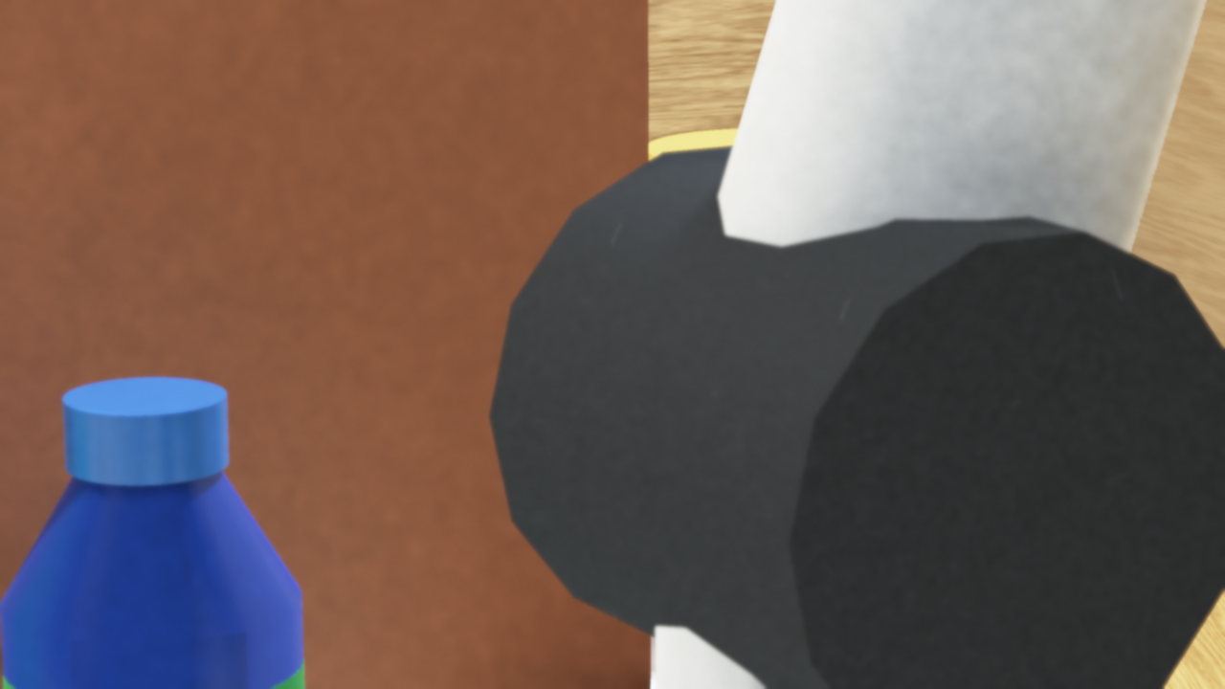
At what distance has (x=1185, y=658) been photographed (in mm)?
3890

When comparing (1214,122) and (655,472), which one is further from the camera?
(1214,122)

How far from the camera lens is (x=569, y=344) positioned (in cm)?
62.7

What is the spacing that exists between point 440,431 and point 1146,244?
435.0 centimetres

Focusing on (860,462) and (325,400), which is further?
(325,400)

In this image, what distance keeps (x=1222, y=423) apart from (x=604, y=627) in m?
0.287

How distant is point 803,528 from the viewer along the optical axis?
56.9cm

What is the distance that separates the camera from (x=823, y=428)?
568mm

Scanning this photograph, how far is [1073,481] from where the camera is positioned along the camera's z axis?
0.593m

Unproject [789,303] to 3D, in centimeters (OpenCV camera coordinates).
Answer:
(2.6, -0.6, 58.7)

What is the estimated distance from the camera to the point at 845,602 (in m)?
0.576

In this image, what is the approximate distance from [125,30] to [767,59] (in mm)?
185

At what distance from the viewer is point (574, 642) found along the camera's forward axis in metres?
0.866

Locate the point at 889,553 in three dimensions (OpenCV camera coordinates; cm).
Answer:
(4.1, 3.1, 57.8)

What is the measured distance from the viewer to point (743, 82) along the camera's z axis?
4874 mm

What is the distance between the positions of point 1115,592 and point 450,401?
0.257 meters

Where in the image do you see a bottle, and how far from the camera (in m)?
(150, 557), 0.706 m

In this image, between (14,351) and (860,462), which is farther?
(14,351)
